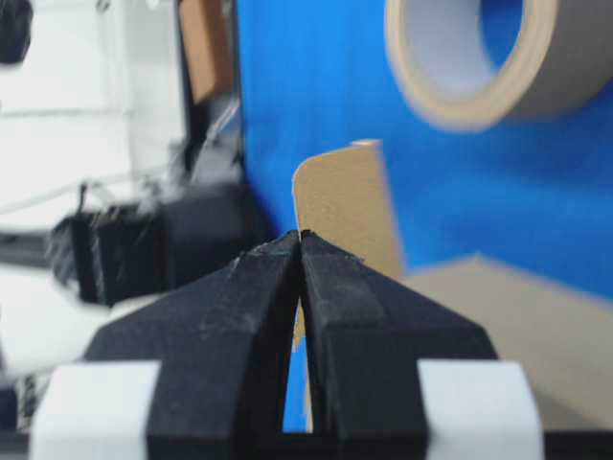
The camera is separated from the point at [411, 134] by 34.2 centimetres.
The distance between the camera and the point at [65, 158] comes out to 222.6 centimetres.
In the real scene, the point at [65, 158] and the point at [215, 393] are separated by 233.0 centimetres, point to point.
